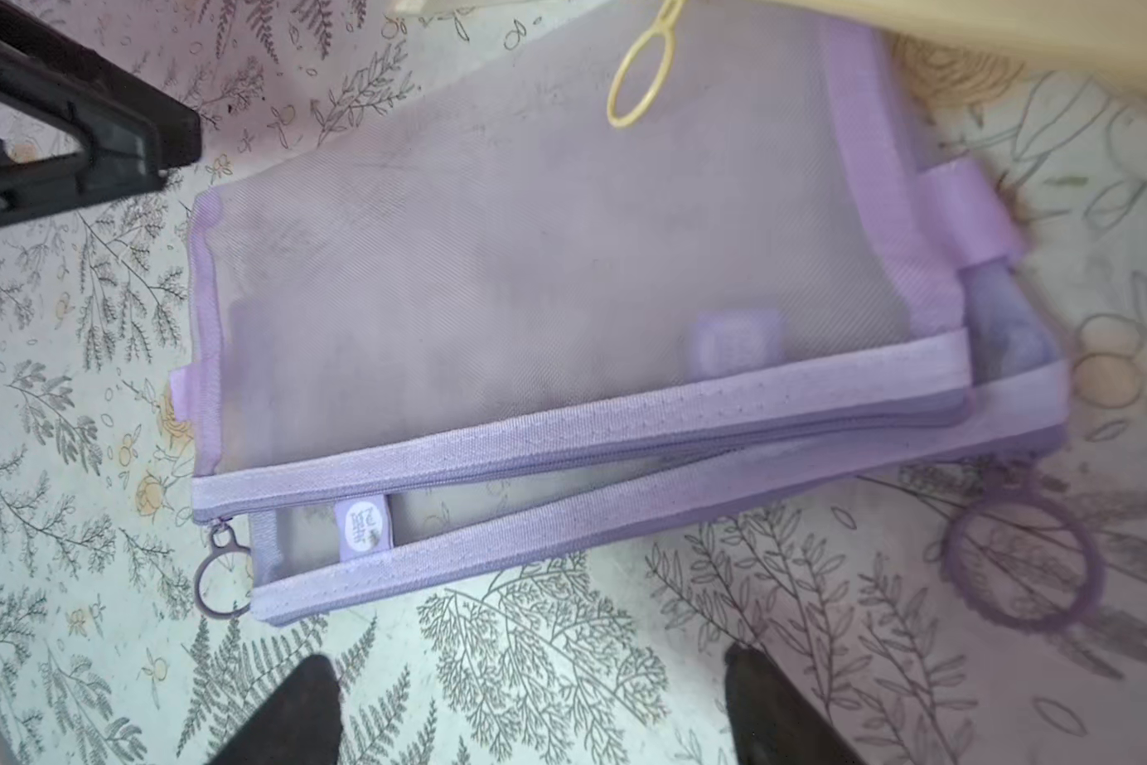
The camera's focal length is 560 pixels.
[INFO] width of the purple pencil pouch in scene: 147 mm
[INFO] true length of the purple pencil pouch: 275 mm
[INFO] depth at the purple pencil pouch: 168 mm
